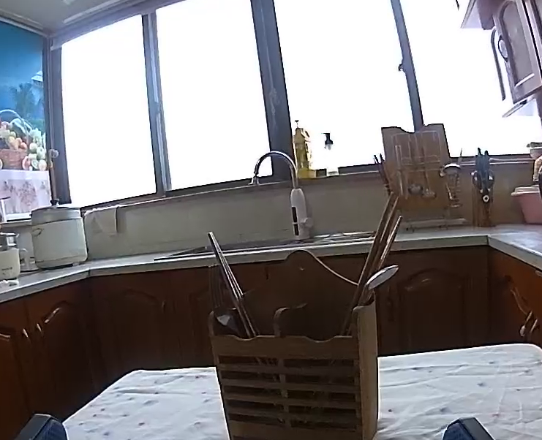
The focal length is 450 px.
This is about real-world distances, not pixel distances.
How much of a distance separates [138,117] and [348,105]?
111.1 centimetres

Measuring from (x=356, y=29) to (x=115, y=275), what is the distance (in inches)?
62.30

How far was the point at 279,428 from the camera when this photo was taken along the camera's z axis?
0.392 m

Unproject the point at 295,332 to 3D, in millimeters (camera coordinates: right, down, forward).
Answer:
(23, 103, 403)

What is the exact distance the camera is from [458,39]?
6.331 ft

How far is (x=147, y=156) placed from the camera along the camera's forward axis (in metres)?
2.344

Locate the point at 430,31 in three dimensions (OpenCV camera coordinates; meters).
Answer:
(0.769, -0.939, 1.965)

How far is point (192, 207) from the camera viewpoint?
2.111 metres

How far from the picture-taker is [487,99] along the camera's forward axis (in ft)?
6.234

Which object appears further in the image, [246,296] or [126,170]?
[126,170]

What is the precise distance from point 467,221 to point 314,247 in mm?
674

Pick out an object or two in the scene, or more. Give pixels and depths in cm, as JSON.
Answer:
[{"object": "sink tap", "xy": [300, 215], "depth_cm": 182.2}, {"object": "wooden utensil holder", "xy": [295, 383], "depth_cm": 38.2}]

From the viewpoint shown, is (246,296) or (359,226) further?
(359,226)

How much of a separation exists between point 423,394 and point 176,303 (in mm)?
1175

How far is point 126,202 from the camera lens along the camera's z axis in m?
2.235

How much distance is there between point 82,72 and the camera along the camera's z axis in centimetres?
243.4

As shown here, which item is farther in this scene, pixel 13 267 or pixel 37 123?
pixel 37 123

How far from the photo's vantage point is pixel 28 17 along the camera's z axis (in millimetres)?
2185
